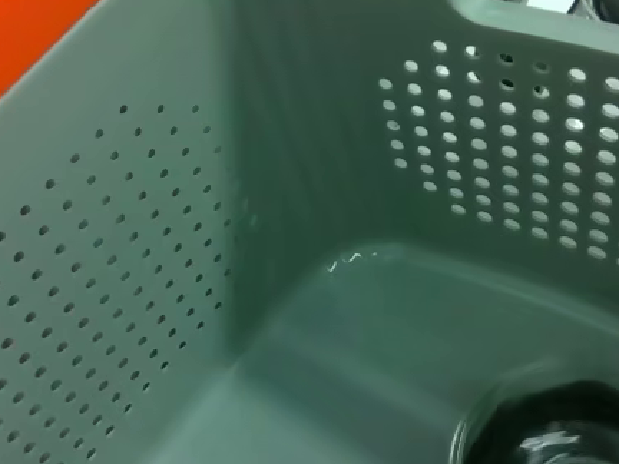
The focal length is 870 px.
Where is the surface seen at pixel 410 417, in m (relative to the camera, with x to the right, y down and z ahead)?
(0.037, 0.068, 0.322)

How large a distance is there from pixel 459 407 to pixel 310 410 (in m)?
0.06

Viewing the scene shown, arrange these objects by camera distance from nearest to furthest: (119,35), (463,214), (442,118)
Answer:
(119,35), (442,118), (463,214)

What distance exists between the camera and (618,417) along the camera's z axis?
28.5 centimetres

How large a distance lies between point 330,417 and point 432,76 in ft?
0.44

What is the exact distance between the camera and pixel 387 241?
1.179 feet

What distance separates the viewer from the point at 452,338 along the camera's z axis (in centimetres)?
33.5

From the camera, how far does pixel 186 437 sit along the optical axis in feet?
1.10

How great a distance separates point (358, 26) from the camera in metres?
0.27

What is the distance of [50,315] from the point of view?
0.850 feet

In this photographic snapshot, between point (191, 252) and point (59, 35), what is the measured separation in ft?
0.33

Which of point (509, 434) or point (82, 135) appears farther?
point (509, 434)

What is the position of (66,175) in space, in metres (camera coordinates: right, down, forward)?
(-0.068, -0.016, 0.242)

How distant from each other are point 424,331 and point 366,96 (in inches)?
3.93

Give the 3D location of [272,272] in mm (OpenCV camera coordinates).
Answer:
(-14, 16, 344)

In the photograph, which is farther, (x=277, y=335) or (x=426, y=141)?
(x=277, y=335)

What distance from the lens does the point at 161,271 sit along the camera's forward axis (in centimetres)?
29.3

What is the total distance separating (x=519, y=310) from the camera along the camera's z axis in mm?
334

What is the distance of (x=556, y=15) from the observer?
242mm

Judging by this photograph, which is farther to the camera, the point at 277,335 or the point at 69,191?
the point at 277,335

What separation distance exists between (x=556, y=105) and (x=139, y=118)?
0.12m

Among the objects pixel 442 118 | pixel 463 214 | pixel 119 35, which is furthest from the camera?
pixel 463 214

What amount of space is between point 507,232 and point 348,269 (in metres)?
0.07
